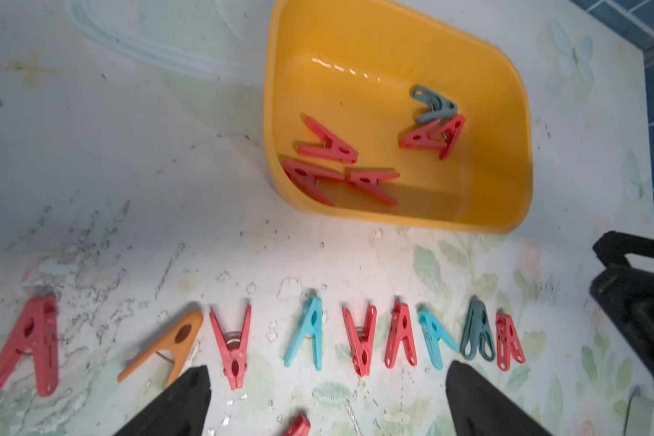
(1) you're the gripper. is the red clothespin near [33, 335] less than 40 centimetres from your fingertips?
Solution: Yes.
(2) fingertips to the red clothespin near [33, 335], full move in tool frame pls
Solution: Left 17.7 centimetres, down 3.7 centimetres and forward 4.5 centimetres.
